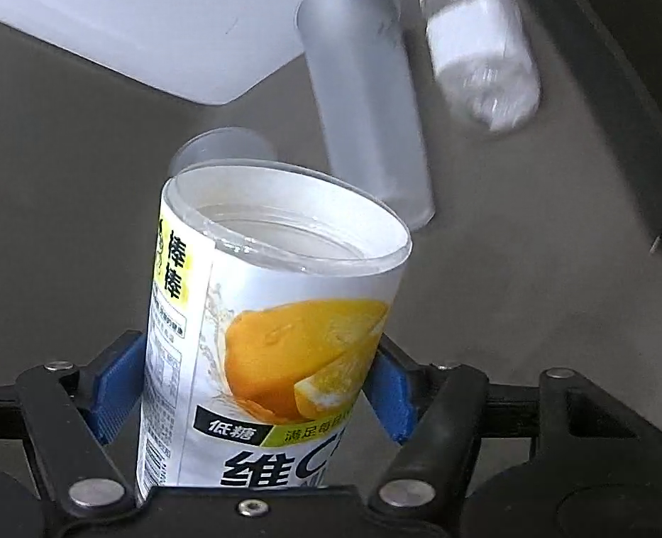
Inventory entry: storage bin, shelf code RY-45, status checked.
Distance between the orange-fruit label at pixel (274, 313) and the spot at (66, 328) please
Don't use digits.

Thirty-two centimetres.

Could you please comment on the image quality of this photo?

The picture is reasonably clear in the middle, but the object at the top right looks blurry.

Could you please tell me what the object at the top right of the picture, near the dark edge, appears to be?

A clear bottle with a white label

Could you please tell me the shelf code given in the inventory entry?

The shelf code is RY-45.

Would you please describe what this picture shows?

A black gripper with blue pads holds a white cup-shaped container with orange fruit on its label, above a grey surface with other clear and whitish containers on it.

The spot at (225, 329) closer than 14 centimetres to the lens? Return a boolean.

True

